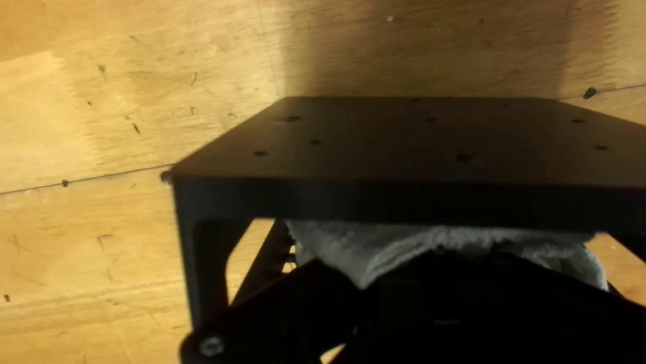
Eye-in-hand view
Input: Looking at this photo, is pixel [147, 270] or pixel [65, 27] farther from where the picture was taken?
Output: Pixel [147, 270]
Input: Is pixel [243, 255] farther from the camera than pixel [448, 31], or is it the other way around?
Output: Pixel [243, 255]
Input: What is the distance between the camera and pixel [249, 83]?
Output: 21.0 cm
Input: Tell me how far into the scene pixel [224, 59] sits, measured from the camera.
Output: 20.7 cm
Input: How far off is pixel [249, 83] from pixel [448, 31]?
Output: 10.7 cm
